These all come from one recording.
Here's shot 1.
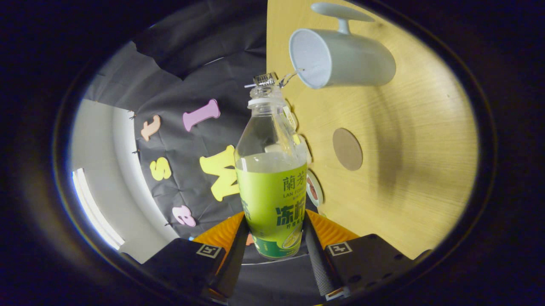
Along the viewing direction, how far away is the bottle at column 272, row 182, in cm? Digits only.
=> 9.5
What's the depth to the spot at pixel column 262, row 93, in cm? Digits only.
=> 10.3
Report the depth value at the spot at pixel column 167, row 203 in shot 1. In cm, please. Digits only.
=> 81.0
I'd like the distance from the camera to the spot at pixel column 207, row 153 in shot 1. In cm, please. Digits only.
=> 77.8
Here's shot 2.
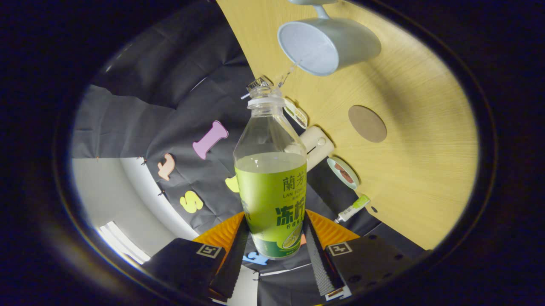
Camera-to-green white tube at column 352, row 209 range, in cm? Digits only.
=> 50.2
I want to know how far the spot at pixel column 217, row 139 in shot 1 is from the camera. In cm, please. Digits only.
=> 76.8
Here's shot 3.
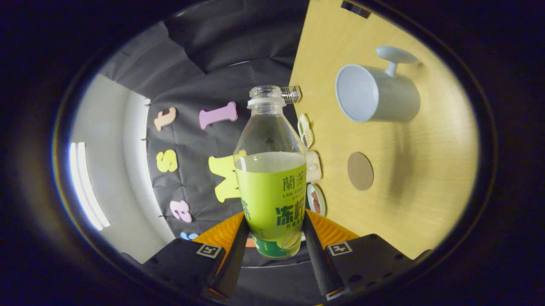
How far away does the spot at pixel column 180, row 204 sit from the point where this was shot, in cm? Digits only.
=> 82.8
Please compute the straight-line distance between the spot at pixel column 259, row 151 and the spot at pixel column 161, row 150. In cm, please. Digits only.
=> 120.6
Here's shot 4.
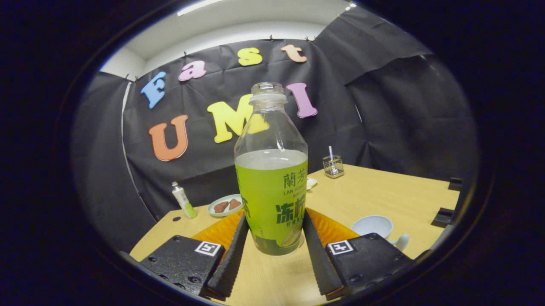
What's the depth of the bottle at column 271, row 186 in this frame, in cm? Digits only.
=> 9.5
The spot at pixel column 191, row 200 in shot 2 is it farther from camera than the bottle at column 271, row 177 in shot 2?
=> yep
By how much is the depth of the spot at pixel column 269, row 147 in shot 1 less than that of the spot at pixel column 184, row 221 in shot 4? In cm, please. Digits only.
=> 35.7
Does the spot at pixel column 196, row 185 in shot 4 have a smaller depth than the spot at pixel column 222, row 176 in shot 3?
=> yep
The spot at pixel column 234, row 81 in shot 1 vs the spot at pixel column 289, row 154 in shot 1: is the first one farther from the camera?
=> yep
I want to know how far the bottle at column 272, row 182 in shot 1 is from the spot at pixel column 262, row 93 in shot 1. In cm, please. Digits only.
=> 8.2
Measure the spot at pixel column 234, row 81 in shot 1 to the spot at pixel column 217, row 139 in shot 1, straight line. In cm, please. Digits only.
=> 44.2
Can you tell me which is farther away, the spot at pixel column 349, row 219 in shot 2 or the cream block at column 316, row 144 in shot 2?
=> spot at pixel column 349, row 219 in shot 2
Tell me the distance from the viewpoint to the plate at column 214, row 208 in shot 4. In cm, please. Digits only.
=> 54.3
